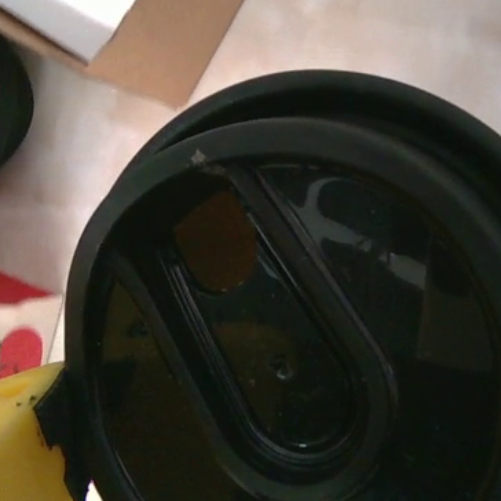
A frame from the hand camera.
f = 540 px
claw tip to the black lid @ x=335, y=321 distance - 2.7 centimetres
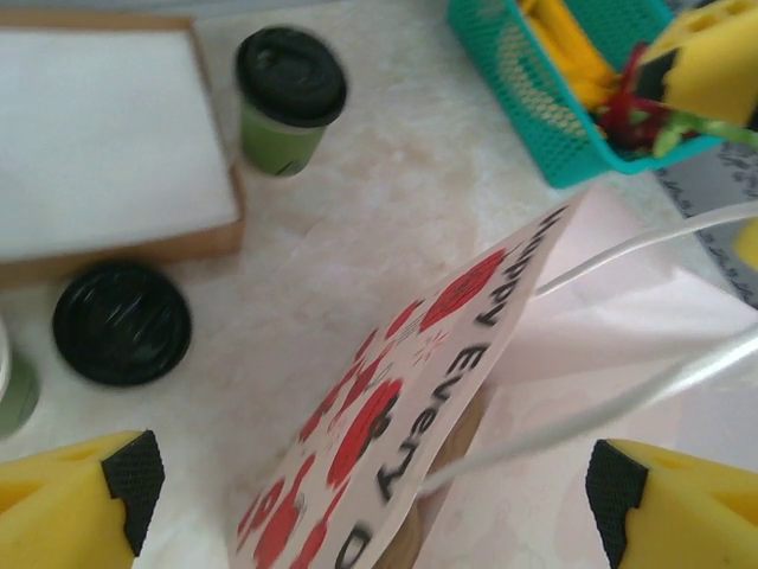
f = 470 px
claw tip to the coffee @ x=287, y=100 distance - 29.8 centimetres
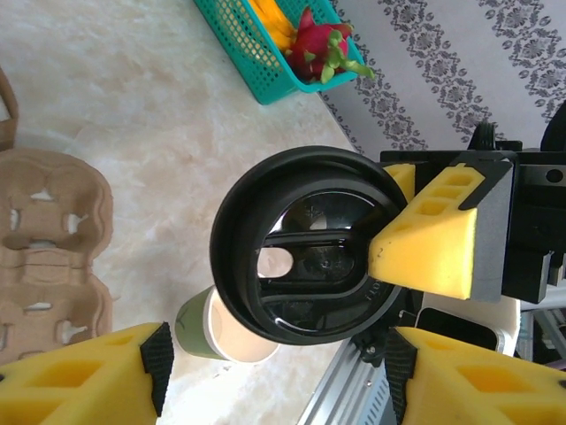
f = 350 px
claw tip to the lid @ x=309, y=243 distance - 4.9 centimetres
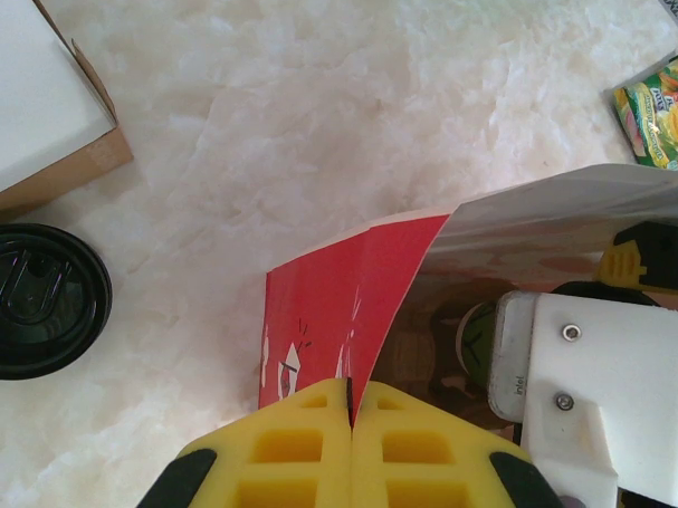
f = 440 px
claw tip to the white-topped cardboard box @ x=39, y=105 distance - 27.1 centimetres
